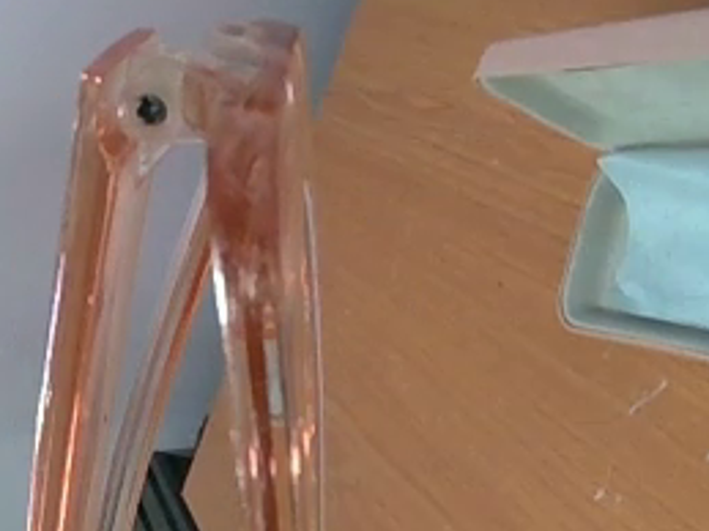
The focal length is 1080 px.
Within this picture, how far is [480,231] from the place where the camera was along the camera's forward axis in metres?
0.509

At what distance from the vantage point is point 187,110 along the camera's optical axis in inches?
3.71

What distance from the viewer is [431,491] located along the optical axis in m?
0.492

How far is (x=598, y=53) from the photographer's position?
1.080 feet

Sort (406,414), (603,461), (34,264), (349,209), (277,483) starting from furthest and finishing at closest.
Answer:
(34,264) > (349,209) > (406,414) > (603,461) > (277,483)

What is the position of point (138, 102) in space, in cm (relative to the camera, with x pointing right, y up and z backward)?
(-1.9, 1.4, -9.4)

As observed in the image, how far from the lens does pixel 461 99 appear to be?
0.552 metres

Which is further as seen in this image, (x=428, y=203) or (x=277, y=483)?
(x=428, y=203)

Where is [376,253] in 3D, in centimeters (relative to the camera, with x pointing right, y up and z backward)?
(1.1, 0.6, -59.2)

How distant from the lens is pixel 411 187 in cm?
57.3

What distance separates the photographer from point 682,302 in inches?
15.00

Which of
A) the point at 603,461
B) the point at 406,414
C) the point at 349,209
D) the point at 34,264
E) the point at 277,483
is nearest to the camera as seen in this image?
the point at 277,483

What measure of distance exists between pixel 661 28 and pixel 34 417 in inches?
23.48

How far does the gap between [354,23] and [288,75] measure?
1.981 ft

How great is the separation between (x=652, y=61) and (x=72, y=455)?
24.4 centimetres

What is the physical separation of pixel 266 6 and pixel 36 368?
0.996 feet

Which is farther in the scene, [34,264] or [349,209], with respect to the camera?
[34,264]

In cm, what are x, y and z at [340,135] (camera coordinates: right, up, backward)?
(-0.9, 7.8, -66.5)

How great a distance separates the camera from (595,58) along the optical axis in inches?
12.99

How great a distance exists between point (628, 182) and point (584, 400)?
8.5 centimetres

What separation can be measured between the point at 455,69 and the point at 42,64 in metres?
0.293

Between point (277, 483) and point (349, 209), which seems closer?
point (277, 483)

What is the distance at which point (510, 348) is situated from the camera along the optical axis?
46.7 cm
